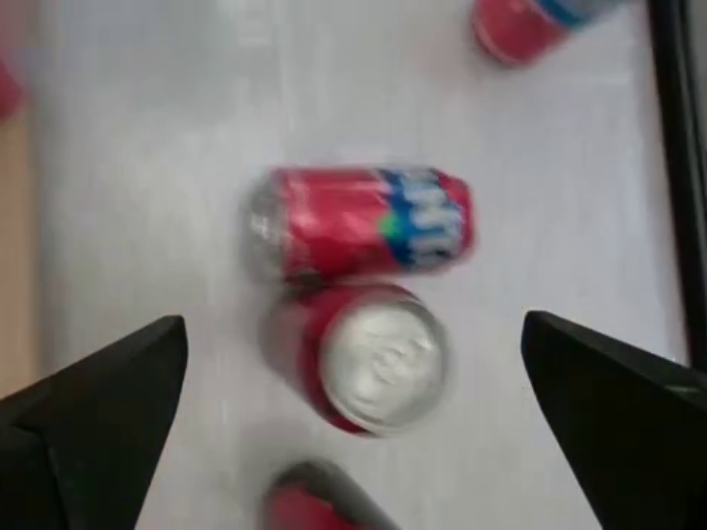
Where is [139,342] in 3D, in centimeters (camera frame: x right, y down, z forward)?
(-4.0, 1.4, 8.5)

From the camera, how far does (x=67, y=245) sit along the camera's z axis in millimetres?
258

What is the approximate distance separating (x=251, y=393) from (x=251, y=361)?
0.020m

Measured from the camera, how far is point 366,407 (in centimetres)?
18.8

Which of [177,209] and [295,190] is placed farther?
[177,209]

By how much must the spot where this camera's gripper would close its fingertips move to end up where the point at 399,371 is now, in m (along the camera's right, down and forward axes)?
(0.018, 0.024, 0.083)

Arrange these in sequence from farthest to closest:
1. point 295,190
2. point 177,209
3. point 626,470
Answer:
point 177,209
point 295,190
point 626,470

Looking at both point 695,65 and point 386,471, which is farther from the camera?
point 695,65

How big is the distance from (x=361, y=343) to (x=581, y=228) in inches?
10.56

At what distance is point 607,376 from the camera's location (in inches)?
3.34

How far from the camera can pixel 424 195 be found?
0.267m

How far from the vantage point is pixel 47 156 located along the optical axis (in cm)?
25.7

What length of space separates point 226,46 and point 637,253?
1.148 ft

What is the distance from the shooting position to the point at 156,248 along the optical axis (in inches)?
10.85

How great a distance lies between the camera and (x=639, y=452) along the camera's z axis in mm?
79

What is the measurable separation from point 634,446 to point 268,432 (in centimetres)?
24.6

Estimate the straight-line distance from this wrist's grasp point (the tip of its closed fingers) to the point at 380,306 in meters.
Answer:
0.085

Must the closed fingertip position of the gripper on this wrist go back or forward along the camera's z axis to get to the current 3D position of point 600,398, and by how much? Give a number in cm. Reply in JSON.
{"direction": "back", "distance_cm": 2.2}

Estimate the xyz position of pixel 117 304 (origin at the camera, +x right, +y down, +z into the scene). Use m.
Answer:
(-0.137, 0.023, 0.266)

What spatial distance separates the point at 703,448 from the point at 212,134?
0.281 meters

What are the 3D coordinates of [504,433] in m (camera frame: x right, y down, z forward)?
(0.106, 0.120, 0.353)

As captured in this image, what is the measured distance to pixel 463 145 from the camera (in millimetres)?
355

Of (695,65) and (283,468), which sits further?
(695,65)

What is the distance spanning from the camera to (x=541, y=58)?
0.384 metres

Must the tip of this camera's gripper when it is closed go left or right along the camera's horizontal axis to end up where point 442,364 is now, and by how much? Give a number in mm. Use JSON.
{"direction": "right", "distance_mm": 36}

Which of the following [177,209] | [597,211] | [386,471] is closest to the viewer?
[177,209]
